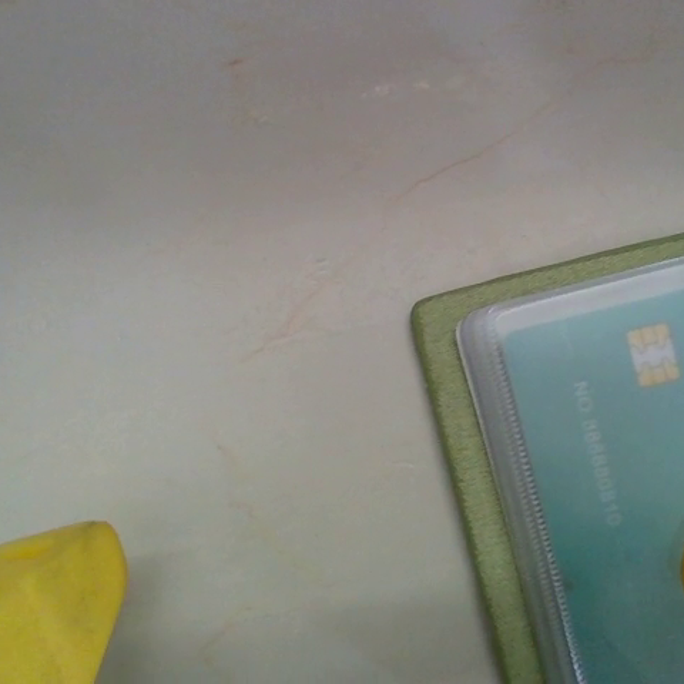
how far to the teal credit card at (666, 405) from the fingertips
5.6 centimeters.
